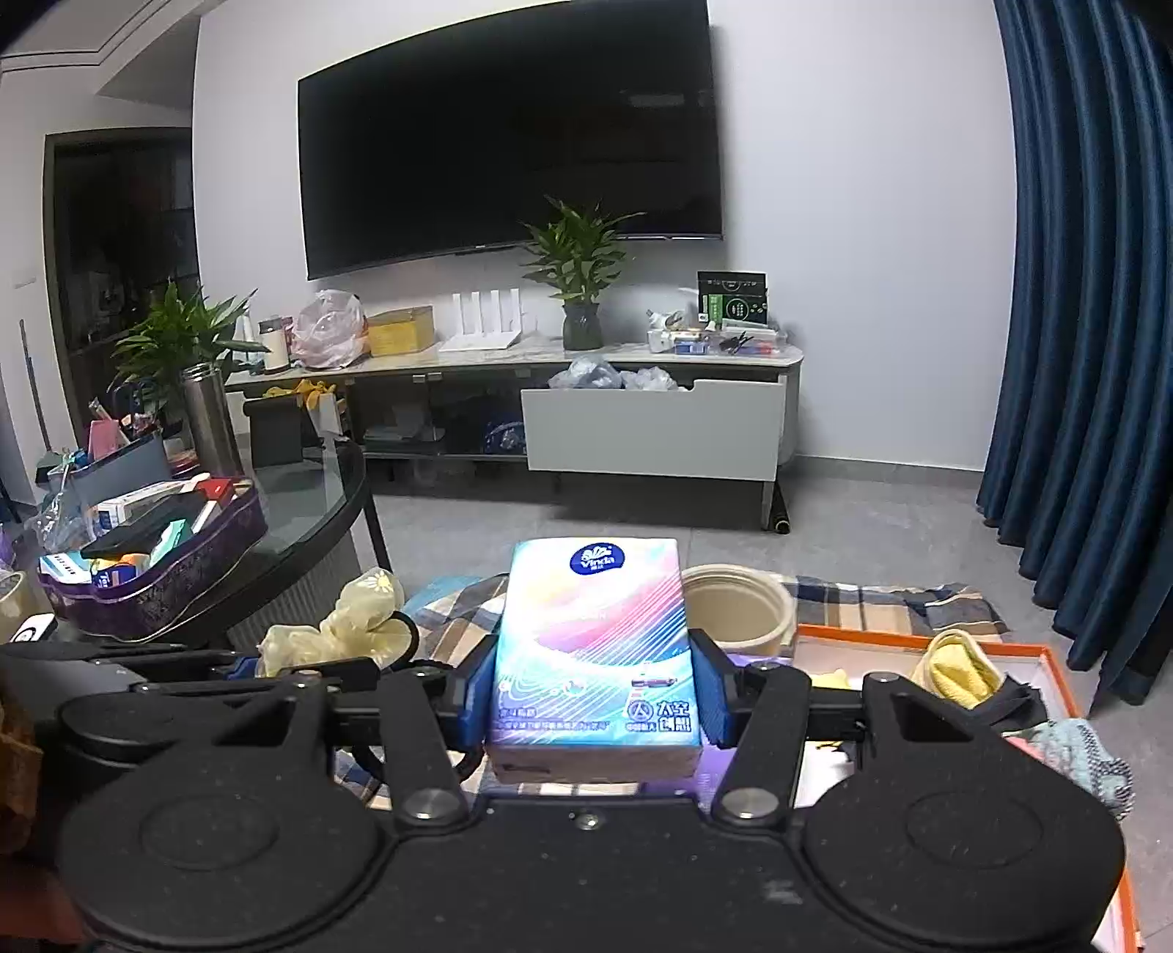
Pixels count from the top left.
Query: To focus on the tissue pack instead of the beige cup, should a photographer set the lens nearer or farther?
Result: nearer
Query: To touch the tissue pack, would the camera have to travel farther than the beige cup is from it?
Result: no
